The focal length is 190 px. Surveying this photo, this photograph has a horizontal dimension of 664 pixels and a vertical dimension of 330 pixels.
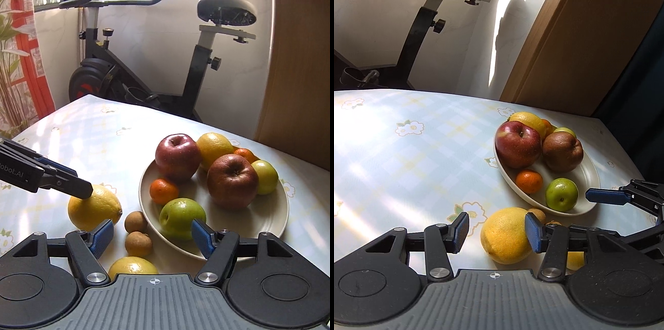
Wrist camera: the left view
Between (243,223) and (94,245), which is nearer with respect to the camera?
(94,245)

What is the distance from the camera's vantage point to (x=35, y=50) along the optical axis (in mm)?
567

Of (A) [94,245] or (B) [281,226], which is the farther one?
(B) [281,226]

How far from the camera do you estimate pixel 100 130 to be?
38.8 centimetres

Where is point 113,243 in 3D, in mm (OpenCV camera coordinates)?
(-59, 90, 197)

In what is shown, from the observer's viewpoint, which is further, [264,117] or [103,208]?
[264,117]

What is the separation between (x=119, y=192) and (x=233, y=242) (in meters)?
0.198

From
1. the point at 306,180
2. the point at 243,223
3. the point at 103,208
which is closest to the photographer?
the point at 103,208

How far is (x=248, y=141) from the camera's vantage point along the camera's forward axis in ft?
1.184

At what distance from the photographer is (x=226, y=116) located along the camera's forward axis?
3.319ft

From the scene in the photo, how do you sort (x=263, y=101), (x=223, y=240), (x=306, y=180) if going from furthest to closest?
(x=263, y=101) → (x=306, y=180) → (x=223, y=240)

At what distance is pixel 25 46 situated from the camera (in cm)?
51.7

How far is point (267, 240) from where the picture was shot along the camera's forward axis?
7.7 centimetres

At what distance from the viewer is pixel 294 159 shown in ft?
1.047

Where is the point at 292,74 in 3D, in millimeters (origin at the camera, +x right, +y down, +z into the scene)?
(239, -173, 266)

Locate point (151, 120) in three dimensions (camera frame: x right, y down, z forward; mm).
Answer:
(-30, -99, 417)

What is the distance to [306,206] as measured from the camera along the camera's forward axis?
228 millimetres

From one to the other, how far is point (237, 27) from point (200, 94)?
48.0cm

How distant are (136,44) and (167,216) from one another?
3.675 ft

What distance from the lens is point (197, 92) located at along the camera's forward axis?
721 millimetres

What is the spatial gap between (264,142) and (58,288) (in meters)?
0.433

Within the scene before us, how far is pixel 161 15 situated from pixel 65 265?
1.120 m

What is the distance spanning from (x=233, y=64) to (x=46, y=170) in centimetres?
95.7
